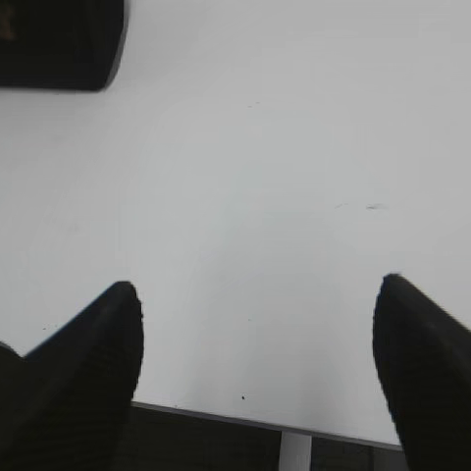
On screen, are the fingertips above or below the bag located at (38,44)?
In the shot, the fingertips are below the bag located at (38,44).
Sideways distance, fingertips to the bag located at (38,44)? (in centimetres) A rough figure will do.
For the bag located at (38,44): 17 centimetres left.
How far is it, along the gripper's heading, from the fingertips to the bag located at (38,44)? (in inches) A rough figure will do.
About 13 inches, forward only.
